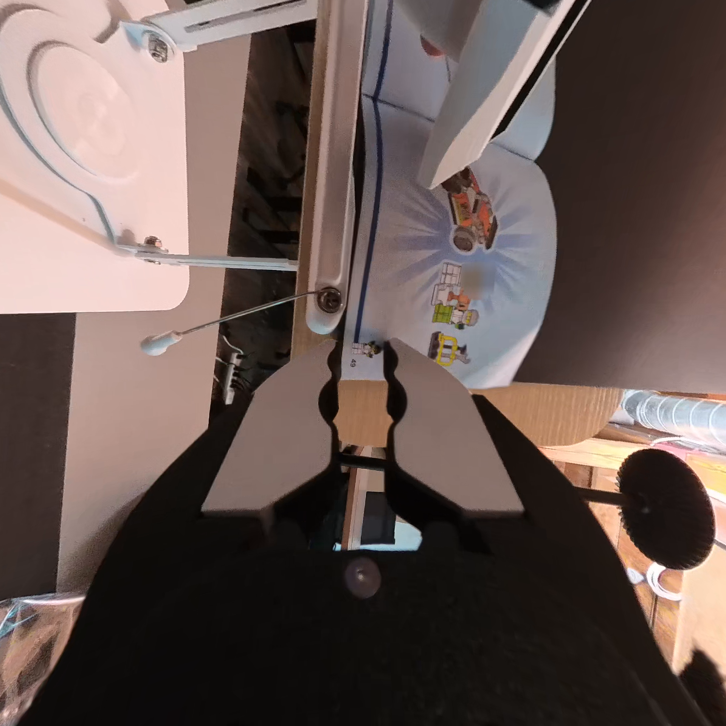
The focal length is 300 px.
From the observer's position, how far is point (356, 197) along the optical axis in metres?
0.139

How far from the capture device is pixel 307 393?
3.75 inches

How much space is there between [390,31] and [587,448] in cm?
287.3

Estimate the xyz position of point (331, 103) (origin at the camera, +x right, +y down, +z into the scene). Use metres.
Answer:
(-0.013, -0.108, 0.127)

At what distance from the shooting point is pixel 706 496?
95.9 centimetres

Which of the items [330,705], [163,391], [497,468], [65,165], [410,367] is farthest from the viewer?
[163,391]

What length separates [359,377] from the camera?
0.501 ft

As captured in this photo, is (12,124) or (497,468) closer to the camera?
(497,468)

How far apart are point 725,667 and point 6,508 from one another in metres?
3.927

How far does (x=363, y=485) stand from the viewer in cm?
175.7

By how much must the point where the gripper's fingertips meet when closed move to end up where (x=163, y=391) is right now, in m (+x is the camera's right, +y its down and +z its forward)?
(-0.177, 0.033, 0.125)

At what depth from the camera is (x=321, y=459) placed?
0.242 ft

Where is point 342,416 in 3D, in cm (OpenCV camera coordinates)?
(-1.1, 2.9, 16.2)

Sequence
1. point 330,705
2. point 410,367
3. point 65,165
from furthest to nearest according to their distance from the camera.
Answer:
point 65,165, point 410,367, point 330,705

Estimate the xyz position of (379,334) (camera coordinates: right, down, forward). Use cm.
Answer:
(0.8, -1.4, 15.1)

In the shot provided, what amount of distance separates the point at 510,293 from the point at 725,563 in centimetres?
348.0

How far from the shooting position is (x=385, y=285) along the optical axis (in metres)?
0.147

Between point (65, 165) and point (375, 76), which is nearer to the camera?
point (375, 76)

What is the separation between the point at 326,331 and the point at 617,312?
200mm

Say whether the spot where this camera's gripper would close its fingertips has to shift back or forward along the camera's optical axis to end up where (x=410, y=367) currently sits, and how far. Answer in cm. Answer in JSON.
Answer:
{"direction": "back", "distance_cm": 3.7}

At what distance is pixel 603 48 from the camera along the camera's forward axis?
176 millimetres

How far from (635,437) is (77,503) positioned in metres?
3.516

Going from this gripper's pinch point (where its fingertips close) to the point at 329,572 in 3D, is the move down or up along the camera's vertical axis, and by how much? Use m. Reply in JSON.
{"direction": "down", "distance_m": 0.043}

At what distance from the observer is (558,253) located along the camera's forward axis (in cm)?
18.4

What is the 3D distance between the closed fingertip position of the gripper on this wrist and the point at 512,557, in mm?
103

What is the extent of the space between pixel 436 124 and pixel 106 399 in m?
0.261
